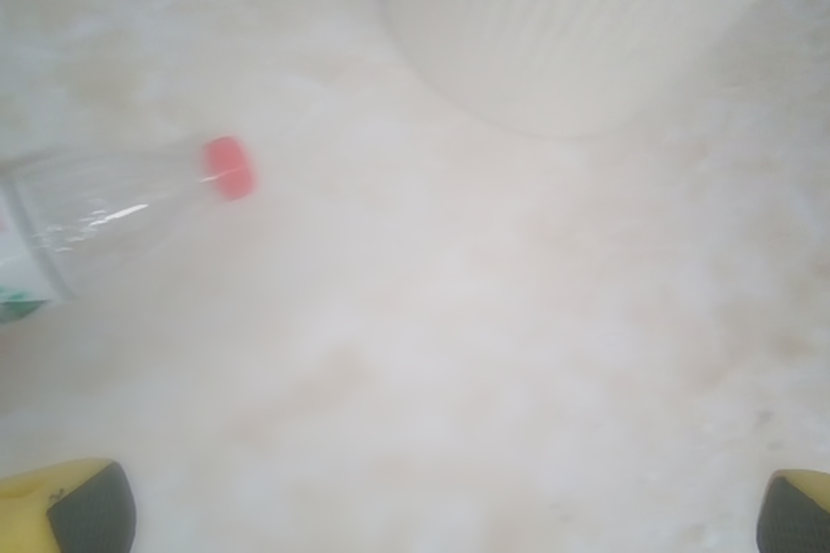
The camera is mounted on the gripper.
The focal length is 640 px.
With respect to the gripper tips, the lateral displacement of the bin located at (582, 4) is 0.066 m right.
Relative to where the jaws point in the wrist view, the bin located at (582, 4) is 0.051 m up.
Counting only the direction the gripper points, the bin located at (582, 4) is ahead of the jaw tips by 0.259 m.
